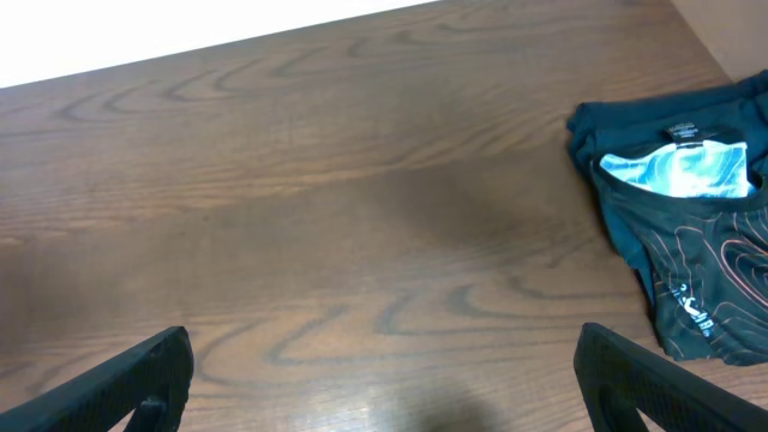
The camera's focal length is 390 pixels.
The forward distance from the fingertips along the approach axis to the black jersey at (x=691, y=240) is 0.283m.
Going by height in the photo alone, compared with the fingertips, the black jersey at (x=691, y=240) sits higher.
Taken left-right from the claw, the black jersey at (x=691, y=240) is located 0.321m right.
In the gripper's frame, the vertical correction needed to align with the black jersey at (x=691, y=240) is 0.120m down.
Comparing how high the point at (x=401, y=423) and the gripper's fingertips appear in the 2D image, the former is lower.
